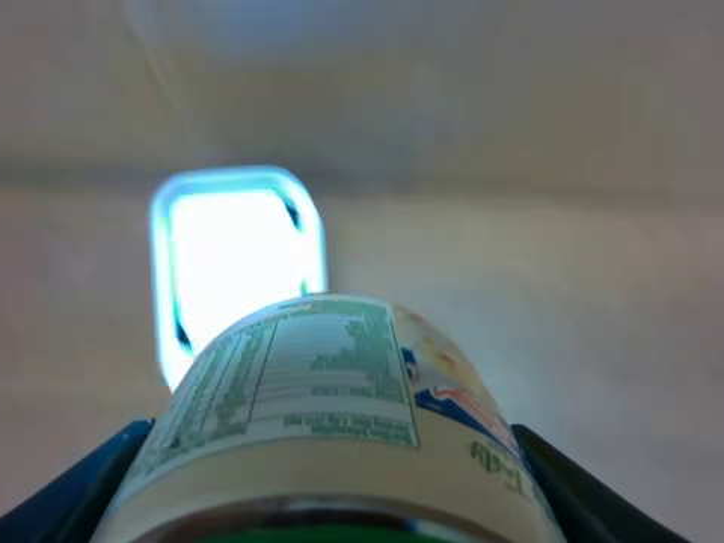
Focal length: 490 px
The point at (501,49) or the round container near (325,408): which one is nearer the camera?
the round container near (325,408)
